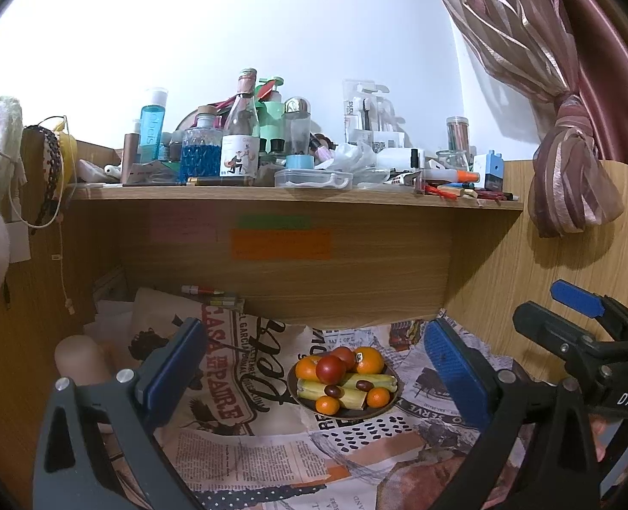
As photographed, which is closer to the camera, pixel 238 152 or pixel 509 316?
pixel 238 152

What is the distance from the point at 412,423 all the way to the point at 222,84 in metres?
0.719

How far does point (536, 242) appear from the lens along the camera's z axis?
0.342 meters

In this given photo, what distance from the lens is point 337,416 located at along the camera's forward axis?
1.123 ft

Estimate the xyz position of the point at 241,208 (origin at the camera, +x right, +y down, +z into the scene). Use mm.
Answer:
(-143, -90, 496)

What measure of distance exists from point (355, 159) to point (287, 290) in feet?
1.028

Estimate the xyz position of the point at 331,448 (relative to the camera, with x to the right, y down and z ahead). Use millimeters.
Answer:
(24, 271, 293)

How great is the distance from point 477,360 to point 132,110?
2.179ft

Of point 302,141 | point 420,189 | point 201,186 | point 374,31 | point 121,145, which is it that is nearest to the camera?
point 201,186

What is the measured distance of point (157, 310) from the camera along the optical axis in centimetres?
37.5

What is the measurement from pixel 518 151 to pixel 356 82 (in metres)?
0.374

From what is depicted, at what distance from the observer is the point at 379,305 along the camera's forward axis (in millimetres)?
604

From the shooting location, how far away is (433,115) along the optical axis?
0.535 metres

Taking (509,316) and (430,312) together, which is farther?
(430,312)

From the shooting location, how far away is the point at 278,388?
0.419 m

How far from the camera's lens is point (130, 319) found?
0.360m

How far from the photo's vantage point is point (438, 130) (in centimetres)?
54.7

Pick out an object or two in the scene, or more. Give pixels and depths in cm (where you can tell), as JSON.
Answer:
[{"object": "beige cylinder", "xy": [79, 360]}, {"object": "tied curtain", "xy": [573, 174]}, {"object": "wooden shelf", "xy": [295, 195], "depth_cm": 29.6}, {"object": "red tomato", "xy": [330, 368], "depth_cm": 37.6}]
